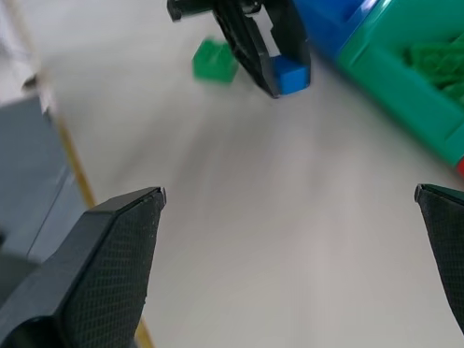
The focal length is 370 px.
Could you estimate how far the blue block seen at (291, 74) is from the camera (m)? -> About 0.270 m.
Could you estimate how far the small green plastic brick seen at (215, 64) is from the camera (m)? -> About 0.289 m.
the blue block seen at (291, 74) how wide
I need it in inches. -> About 1.0 in.
